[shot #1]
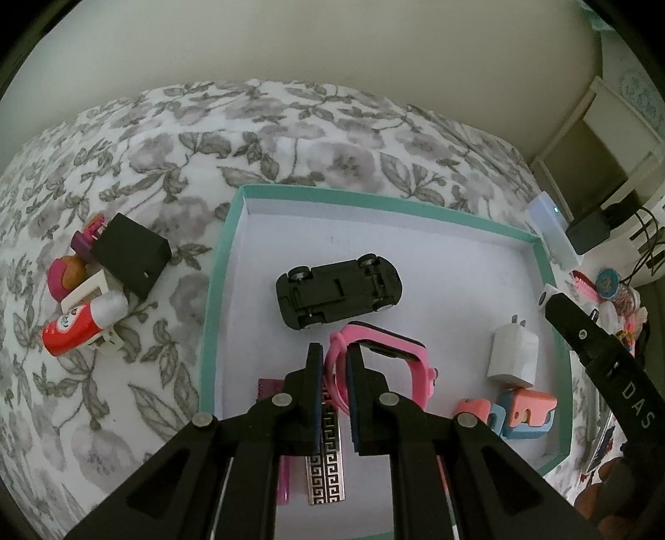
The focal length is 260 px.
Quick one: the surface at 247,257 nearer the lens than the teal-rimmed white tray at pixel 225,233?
nope
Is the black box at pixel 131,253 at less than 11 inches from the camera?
yep
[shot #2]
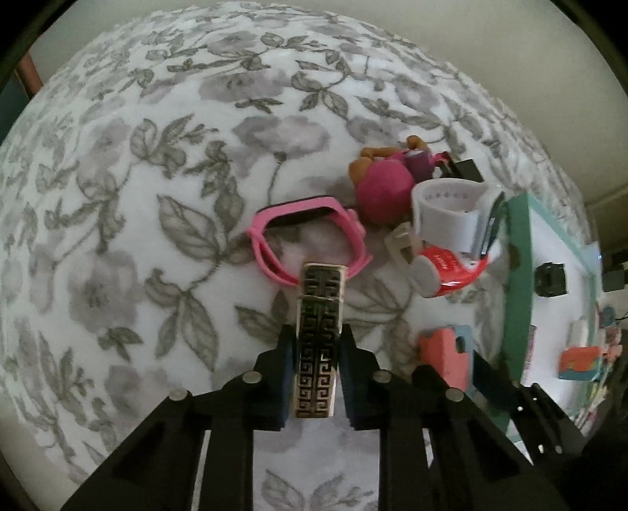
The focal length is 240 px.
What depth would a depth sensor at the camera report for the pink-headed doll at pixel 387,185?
around 4.6 inches
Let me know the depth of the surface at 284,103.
around 6.1 inches
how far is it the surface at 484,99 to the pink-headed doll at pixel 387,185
around 13.0 inches
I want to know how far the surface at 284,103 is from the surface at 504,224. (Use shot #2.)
around 8.9 inches
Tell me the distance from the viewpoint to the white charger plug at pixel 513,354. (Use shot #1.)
around 5.7 inches
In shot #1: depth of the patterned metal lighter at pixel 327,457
around 4.5 inches
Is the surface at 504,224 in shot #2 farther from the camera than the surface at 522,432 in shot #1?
yep
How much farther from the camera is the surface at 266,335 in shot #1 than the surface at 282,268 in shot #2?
1.2 inches
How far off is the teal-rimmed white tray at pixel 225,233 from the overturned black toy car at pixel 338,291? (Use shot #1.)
around 3.0 inches
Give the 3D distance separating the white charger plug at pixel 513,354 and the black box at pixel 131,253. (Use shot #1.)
around 10.6 inches
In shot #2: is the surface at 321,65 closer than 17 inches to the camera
yep
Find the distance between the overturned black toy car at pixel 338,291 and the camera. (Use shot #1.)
around 5.6 inches
